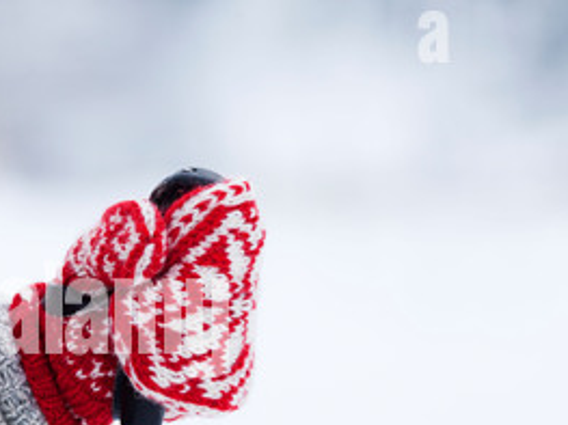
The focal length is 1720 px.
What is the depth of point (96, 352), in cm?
99.4
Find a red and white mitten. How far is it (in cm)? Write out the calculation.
Location: (145, 313)
Opposite edges: (42, 410), (255, 212)
Size in pixels = sqrt((255 - 42)^2 + (410 - 212)^2) = 291 px
Physical size: about 16.1 cm
Depth = focal length * physical size / size in pixels = 1720 * 16.1 / 291 = 95.2 cm
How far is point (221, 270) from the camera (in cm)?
93.5
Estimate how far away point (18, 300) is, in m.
1.022
